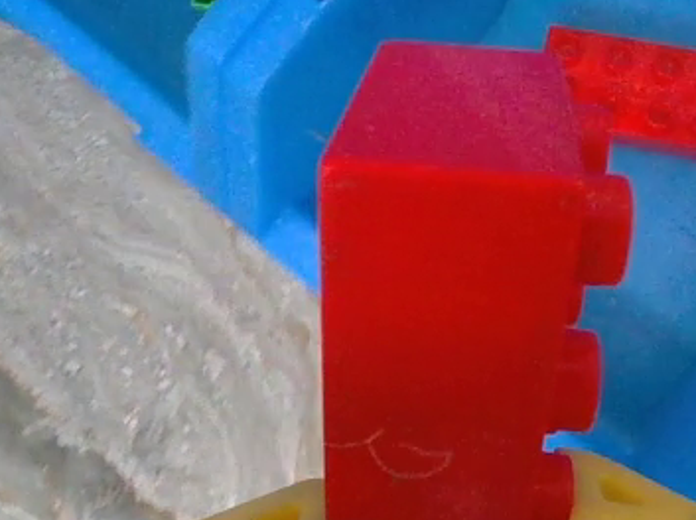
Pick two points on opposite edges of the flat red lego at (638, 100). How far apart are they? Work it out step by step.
True size ≈ 3.4 cm
Endpoints: (631, 144), (649, 41)
Apparent size = √((649 − 631)² + (144 − 41)²) = 105 px
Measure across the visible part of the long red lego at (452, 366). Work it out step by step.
True size ≈ 2.5 cm
Endpoints: (322, 366), (598, 366)
Apparent size = 598 − 322 = 276 px
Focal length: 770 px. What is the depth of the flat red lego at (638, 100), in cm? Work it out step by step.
Distance = focal length × true size ÷ apparent size = 770 × 3.4 ÷ 105 = 24.9 cm
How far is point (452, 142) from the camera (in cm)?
6.1
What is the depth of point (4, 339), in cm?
29.6
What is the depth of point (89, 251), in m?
0.295
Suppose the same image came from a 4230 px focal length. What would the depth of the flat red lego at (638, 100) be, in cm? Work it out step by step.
Distance = focal length × true size ÷ apparent size = 4230 × 3.4 ÷ 105 = 137.0 cm
